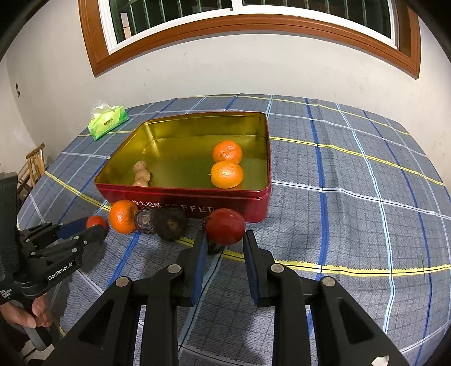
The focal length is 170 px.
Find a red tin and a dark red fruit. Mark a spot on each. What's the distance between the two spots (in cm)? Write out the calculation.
Red tin: pixel (183, 198), depth ~ 17.4 cm
Dark red fruit: pixel (225, 230), depth ~ 11.2 cm
Difference across the image ~ 4.6 cm
Depth difference = 17.4 - 11.2 = 6.2 cm
Distance = sqrt(difference across the image**2 + depth difference**2) = sqrt(4.6**2 + 6.2**2) = 7.7 cm
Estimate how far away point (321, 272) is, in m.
0.139
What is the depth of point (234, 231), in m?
0.112
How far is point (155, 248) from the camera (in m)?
0.179
